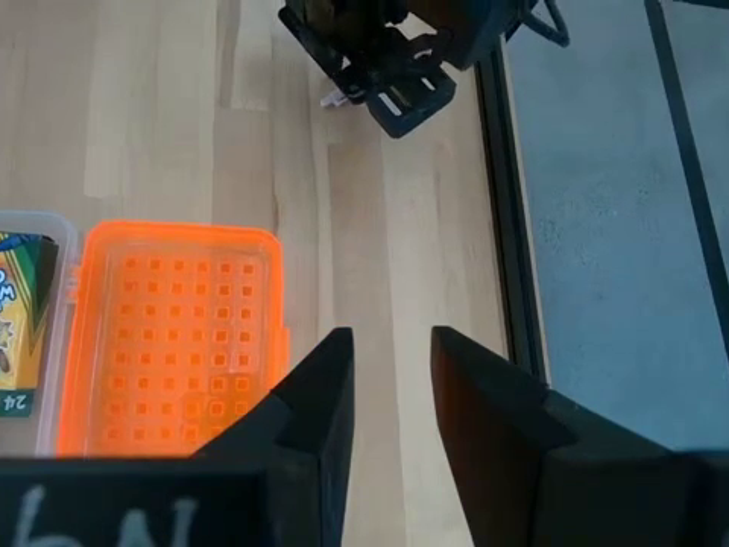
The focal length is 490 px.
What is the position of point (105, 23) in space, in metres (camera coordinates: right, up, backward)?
(-0.212, 0.205, -0.390)

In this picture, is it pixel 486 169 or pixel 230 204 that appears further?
pixel 486 169

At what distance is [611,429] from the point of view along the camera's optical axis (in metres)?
0.07

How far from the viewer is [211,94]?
399 millimetres

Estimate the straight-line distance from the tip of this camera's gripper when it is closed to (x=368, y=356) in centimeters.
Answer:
27.7

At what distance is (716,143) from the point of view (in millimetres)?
1705

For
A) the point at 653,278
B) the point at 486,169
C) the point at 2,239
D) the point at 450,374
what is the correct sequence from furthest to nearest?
the point at 653,278
the point at 486,169
the point at 2,239
the point at 450,374

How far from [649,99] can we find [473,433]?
6.374ft

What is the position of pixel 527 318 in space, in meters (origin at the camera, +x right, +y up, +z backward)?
(0.134, -0.037, -0.411)

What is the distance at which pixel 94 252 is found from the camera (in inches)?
12.84

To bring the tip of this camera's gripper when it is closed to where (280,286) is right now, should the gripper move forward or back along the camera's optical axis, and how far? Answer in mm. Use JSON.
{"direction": "forward", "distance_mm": 238}

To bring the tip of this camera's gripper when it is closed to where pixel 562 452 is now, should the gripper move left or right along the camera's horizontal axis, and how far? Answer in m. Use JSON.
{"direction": "right", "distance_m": 0.018}

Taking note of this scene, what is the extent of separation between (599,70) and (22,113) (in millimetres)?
1742

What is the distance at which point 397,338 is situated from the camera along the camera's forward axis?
15.43 inches

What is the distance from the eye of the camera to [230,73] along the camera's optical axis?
40.7 centimetres

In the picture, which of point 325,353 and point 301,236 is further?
point 301,236

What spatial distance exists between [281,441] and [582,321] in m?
1.48

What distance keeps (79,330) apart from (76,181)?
11.8 centimetres

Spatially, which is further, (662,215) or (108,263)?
(662,215)

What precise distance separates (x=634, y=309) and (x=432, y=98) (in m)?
1.36

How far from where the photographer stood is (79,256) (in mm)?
336

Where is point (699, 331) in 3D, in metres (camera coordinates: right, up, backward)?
(0.996, -0.174, -1.503)

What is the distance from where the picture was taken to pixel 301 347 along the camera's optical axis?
14.59 inches

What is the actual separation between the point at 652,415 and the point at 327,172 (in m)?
1.38

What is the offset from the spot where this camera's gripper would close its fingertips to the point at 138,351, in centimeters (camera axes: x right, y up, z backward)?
(-16.3, -3.6, -22.6)

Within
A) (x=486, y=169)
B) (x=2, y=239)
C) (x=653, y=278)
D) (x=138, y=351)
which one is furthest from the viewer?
(x=653, y=278)

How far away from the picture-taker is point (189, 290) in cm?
35.3
